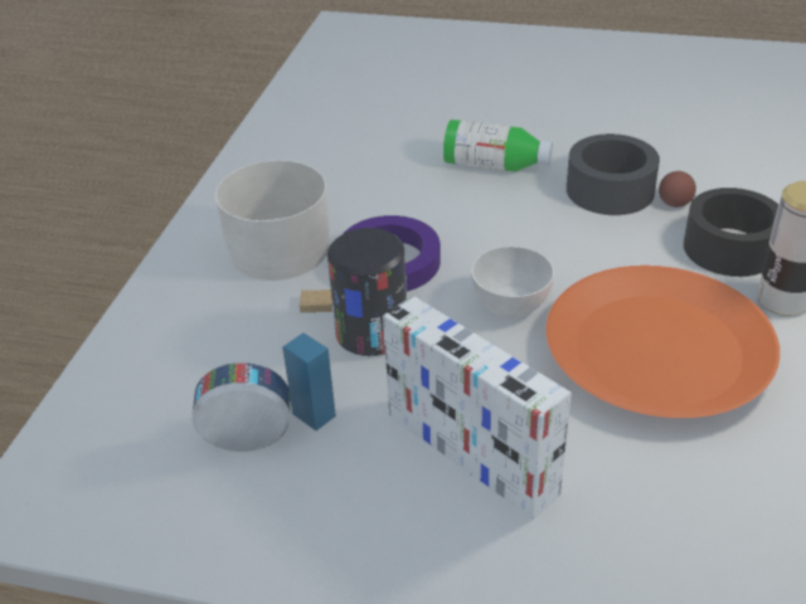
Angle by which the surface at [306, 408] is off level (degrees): 90°
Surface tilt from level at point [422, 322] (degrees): 0°
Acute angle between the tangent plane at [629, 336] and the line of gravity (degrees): 90°
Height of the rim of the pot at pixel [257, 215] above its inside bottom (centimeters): 7.5 centimeters
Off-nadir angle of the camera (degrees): 50°
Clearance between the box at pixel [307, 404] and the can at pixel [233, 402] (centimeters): 0.7 centimeters
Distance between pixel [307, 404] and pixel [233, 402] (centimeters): 7.5 centimeters
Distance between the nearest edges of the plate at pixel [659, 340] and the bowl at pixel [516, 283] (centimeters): 0.9 centimeters
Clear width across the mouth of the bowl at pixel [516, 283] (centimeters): 8.1 centimeters
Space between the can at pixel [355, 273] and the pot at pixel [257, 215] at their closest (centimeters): 8.7 centimeters
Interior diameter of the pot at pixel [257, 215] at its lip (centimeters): 11.7 centimeters
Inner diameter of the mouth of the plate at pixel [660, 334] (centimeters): 21.4 centimeters
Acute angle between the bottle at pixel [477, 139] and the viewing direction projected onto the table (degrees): 72°
